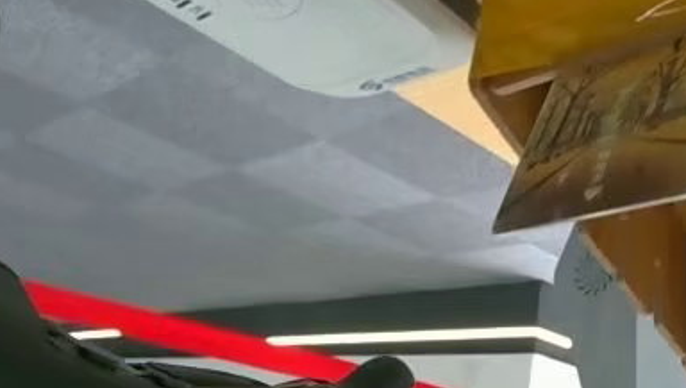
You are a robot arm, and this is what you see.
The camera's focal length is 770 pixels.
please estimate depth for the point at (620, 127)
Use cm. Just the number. 16
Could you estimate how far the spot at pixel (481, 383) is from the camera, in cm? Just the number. 339
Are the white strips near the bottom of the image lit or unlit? The white strips appear to be lit.
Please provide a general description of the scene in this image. The view shows an indoor space with a grey chequered surface, dark panelling and bright white strips. A pale object with a rounded corner is at the top, while a card with a picture of trees and some amber-brown material are at the right. A red band and dark parts appear along the lower edge.
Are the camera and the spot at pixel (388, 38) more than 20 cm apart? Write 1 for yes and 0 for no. 1
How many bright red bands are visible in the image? There is one bright red band visible.
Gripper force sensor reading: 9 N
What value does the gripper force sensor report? The gripper force sensor reports 9 N.
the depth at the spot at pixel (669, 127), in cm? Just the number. 15
